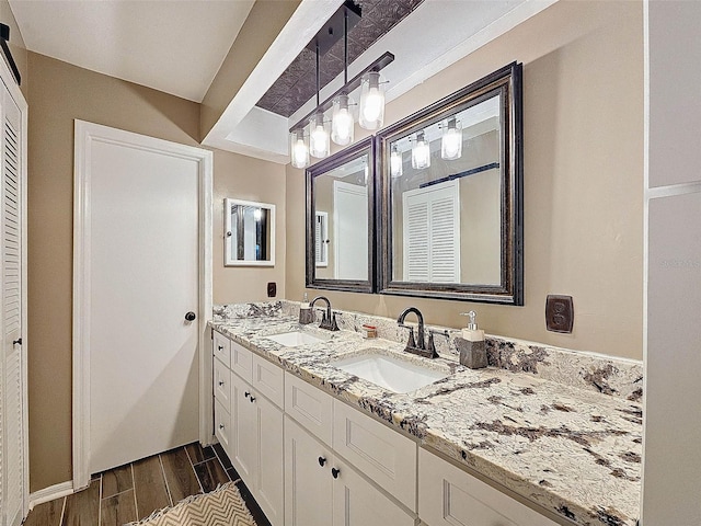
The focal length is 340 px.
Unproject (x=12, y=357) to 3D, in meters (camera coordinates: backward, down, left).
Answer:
(-1.47, 0.41, 1.46)

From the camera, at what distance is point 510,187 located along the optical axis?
122 centimetres

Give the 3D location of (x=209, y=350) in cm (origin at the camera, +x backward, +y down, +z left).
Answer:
(-230, 59, 95)

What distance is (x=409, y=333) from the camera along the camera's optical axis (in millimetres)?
1575

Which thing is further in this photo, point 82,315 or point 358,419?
point 82,315

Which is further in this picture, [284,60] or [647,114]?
[284,60]

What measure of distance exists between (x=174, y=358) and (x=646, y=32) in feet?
8.19

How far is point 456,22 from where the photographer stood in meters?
1.37

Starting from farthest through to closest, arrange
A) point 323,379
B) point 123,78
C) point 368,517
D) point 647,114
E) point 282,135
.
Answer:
point 282,135 → point 123,78 → point 323,379 → point 368,517 → point 647,114

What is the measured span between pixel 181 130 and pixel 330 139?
1.07m

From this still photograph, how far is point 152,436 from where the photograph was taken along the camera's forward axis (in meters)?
2.12

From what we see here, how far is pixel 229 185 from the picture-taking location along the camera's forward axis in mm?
2441

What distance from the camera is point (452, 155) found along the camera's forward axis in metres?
1.44

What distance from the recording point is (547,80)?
1.14 m

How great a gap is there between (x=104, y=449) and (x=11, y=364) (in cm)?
82

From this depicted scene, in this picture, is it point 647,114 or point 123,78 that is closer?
point 647,114

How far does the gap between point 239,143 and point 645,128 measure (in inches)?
90.0

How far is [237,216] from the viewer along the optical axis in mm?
2451

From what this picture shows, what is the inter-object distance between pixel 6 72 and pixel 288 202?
1.60 metres

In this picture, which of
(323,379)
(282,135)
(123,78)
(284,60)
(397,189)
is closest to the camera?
(323,379)

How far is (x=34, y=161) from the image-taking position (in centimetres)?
173

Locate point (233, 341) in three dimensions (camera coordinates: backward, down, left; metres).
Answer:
(-1.89, 0.43, 0.65)

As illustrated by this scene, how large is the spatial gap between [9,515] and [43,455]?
398 mm
